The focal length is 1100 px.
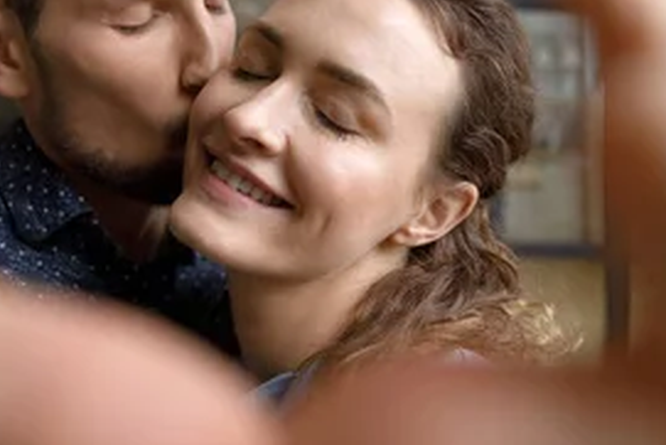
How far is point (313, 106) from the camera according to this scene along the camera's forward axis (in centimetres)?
64

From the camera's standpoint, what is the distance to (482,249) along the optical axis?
72 centimetres

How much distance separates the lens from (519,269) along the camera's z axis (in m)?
0.77

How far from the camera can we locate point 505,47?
697 millimetres

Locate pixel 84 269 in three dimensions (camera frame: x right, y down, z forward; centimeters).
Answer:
(-15, 3, 67)

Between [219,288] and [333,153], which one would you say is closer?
[333,153]

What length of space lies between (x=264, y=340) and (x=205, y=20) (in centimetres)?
20

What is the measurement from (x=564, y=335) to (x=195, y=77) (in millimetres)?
279

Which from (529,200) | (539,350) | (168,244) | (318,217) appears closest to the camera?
(539,350)

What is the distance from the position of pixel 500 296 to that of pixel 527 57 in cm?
17

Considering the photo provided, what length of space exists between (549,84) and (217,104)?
4.26 feet

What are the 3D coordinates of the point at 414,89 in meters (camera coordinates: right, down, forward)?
(0.05, -0.08, 0.64)

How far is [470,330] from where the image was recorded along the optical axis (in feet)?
1.89

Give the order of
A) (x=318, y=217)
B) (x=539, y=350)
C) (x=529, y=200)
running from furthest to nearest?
(x=529, y=200) > (x=318, y=217) > (x=539, y=350)

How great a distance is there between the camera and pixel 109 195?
0.72m

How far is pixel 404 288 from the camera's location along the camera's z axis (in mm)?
658

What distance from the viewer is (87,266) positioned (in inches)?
26.4

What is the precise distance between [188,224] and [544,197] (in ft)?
5.95

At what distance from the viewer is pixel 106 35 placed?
2.22 feet

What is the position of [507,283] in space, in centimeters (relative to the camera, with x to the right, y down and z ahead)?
(11, 4, 71)

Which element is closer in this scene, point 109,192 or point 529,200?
point 109,192

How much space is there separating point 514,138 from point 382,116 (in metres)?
0.13
